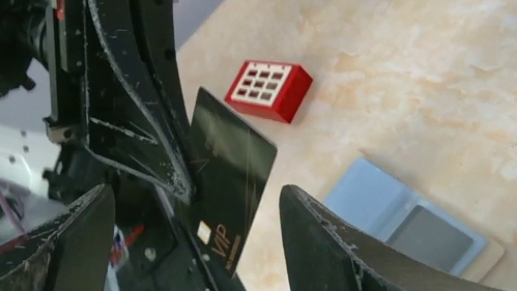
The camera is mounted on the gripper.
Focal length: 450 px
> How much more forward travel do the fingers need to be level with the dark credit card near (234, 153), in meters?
0.042
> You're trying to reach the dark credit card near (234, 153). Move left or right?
right
